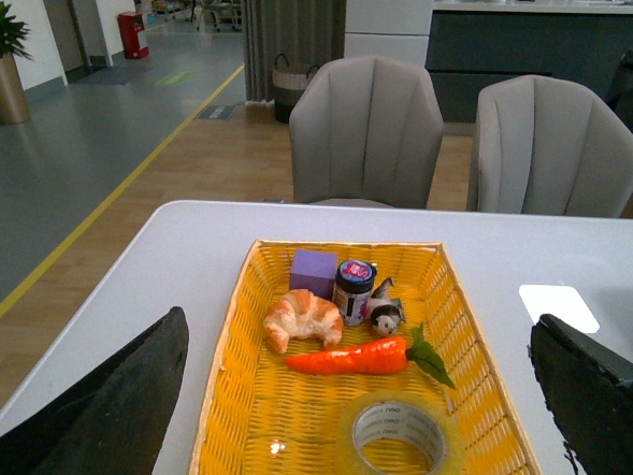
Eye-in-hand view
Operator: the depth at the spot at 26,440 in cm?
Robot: Roughly 6.2 cm.
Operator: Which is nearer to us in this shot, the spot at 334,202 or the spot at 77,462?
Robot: Looks like the spot at 77,462.
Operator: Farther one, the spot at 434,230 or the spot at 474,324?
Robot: The spot at 434,230, I'd say.
